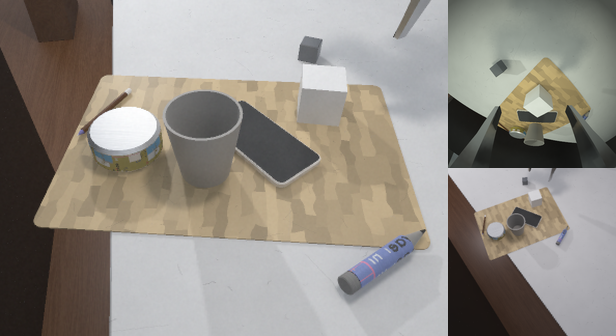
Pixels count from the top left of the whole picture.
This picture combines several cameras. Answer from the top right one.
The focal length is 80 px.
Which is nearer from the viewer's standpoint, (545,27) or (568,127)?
(545,27)

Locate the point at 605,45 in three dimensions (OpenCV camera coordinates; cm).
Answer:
(20.3, -10.8, 14.5)

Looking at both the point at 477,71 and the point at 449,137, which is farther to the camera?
the point at 449,137

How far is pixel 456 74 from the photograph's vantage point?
23.3 cm

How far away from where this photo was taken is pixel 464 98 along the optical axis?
0.302 m

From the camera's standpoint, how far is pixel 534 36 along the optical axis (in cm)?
16.5

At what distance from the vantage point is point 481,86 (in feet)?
0.823

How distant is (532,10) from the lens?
0.132 m

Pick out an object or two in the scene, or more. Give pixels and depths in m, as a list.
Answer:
- can [518,132]: 0.324 m
- cube [498,68]: 0.181 m
- block [538,101]: 0.186 m
- phone [532,118]: 0.294 m
- cup [534,135]: 0.264 m
- pen [503,127]: 0.368 m

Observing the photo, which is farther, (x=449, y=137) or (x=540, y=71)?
(x=449, y=137)

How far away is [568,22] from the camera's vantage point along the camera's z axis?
13.7cm

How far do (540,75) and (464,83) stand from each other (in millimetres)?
292

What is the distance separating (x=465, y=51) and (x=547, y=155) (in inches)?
38.17

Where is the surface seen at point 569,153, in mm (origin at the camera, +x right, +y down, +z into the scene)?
(476, 829, 666)

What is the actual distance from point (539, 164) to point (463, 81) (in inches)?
33.29

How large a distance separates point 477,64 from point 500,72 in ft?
0.320

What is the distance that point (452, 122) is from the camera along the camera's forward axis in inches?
16.18

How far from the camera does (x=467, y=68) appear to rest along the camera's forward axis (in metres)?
0.217
